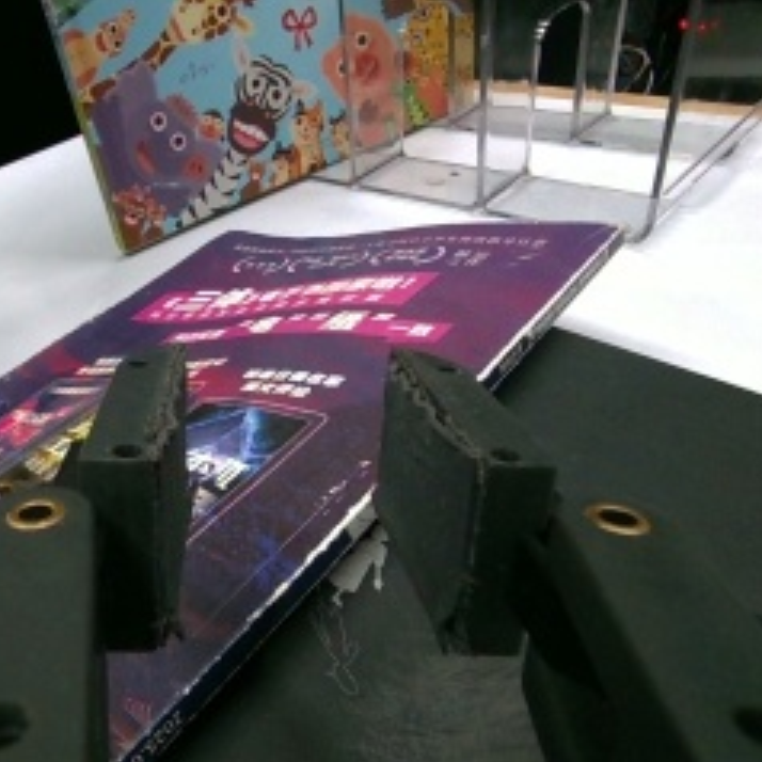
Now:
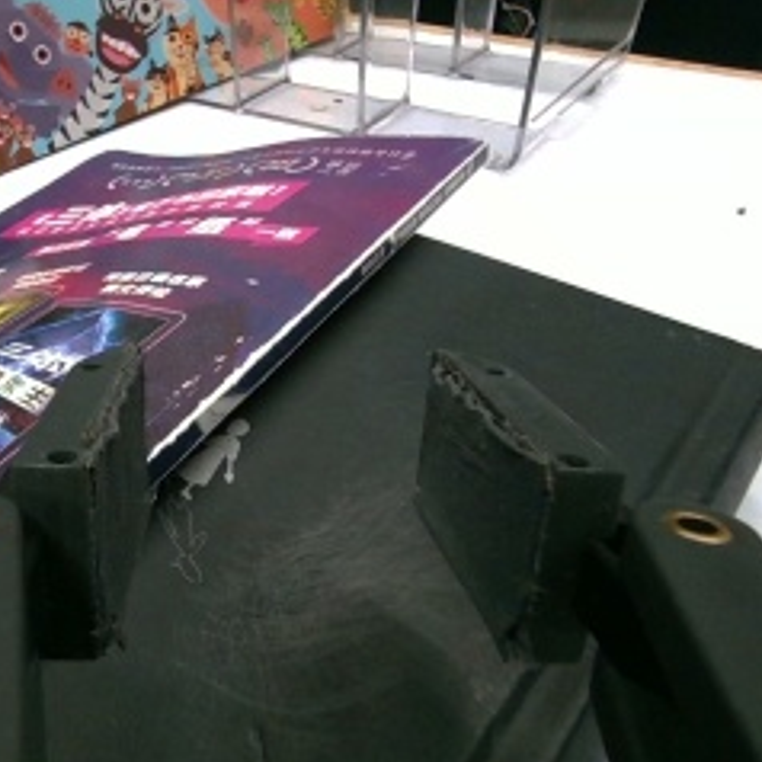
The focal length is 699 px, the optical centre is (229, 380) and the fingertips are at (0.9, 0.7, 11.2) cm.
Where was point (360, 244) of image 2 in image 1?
[497, 342]
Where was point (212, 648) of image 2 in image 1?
out of view
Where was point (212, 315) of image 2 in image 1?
[353, 417]
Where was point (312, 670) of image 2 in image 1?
out of view
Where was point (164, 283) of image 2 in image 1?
[303, 382]
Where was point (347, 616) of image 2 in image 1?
[508, 740]
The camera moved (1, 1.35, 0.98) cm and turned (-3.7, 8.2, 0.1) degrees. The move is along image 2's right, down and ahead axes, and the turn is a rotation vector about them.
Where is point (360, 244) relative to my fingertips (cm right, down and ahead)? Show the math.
Same point in image 1: (497, 342)
Lens distortion: small
Without the rotation = (497, 342) rotated by (3.7, -8.2, -0.1) degrees = (389, 299)
Disparity in y = 299 − 244 = 55 px
Pixels from centre = 299 − 380 = -81 px
Depth = (focal length × move down − pixels from centre × move ahead) ÷ disparity = (699 × 1.35 − (-81) × 0.98) ÷ 55 = (943.65 − (-79.38)) ÷ 55 = 1023.03 ÷ 55 = 18.6 cm
Right of the camera = (x − centre x) × depth ÷ focal length = (360 − 229) × 18.6 ÷ 699 = 3.5 cm
Down from the camera = (y − centre y) × depth ÷ focal length = (244 − 380) × 18.6 ÷ 699 = -3.6 cm
From the fingertips = (right, down, depth) − fingertips = (3.5, -3.6, 18.6) − (0.9, 0.7, 11.2) = (2.6, -4.3, 7.4) cm
If I closed now, would that point be between the fingertips? no
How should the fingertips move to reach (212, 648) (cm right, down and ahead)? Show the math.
Same point in image 1: out of view, so can't triangulate
Estimated depth ≈ 11.5 cm
Right of the camera = (x − centre x) × depth ÷ focal length = (212 − 229) × 11.5 ÷ 699 = -0.3 cm
Down from the camera = (y − centre y) × depth ÷ focal length = (648 − 380) × 11.5 ÷ 699 = 4.4 cm
From the fingertips = (right, down, depth) − fingertips = (-0.3, 4.4, 11.5) − (0.9, 0.7, 11.2) = (-1.2, 3.7, 0.3) cm
If I closed now, would that point be between the fingertips? no
